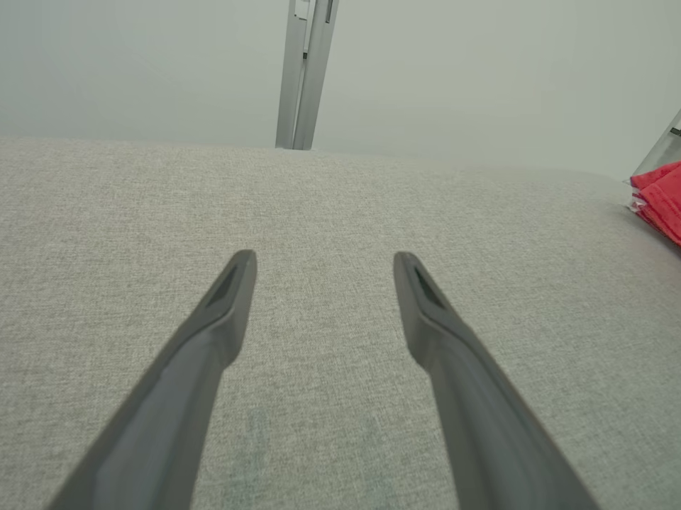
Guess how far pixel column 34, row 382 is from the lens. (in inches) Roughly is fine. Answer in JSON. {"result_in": 5}
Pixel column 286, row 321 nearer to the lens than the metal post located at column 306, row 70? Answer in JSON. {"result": true}
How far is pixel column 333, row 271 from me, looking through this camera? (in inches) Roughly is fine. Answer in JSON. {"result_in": 9}
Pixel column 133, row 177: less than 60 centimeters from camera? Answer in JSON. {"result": true}
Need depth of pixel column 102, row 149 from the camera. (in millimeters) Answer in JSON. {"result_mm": 299}
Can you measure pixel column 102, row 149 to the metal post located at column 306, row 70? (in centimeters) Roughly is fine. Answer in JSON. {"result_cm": 42}
